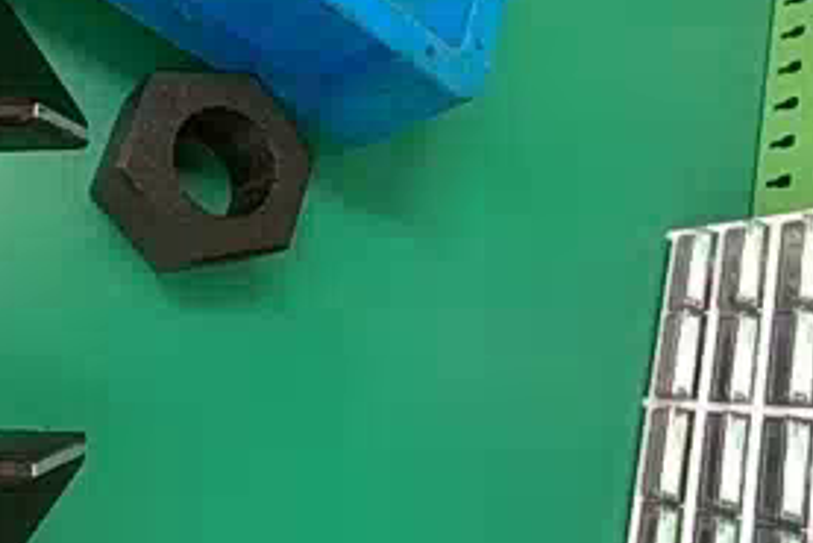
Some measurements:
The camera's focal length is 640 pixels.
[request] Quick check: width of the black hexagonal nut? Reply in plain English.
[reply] From the image, the width of the black hexagonal nut is estimated at 96 millimetres.
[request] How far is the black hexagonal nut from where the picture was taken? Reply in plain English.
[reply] The range from the camera to the black hexagonal nut is 290 millimetres.
